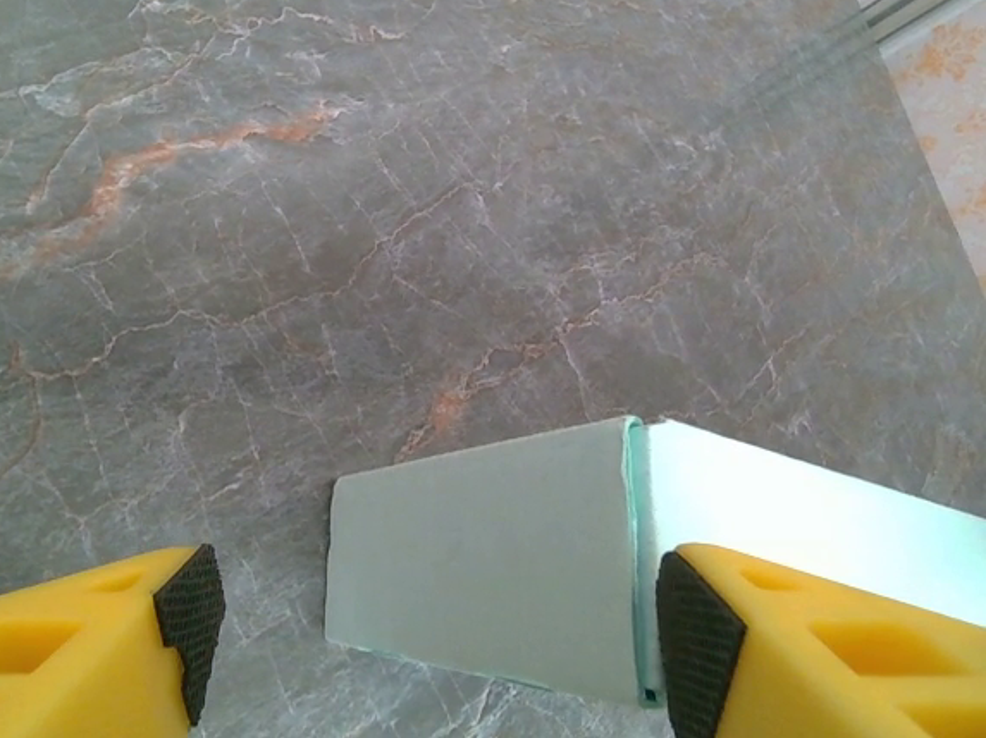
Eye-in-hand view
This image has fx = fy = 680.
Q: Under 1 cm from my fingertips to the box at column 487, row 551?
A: No.
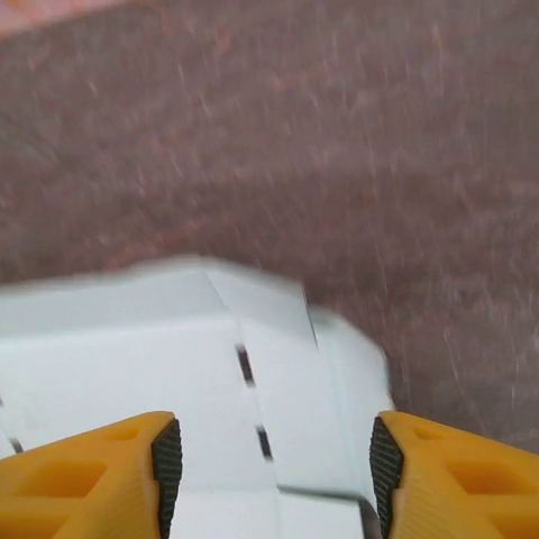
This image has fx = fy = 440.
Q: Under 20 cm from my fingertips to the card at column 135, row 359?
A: Yes.
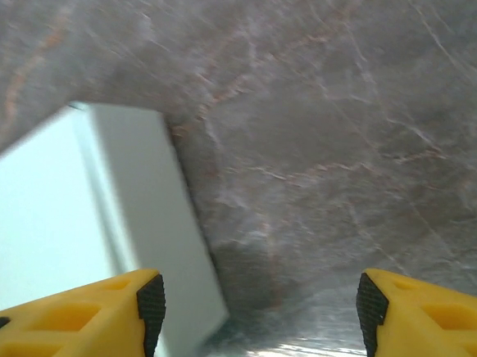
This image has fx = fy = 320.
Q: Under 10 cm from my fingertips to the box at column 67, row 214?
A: Yes.
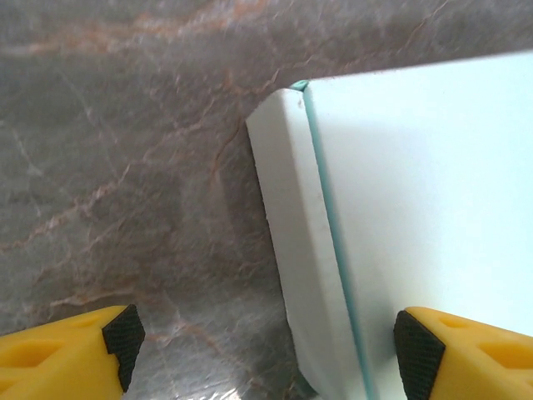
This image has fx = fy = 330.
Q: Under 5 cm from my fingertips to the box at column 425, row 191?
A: No.
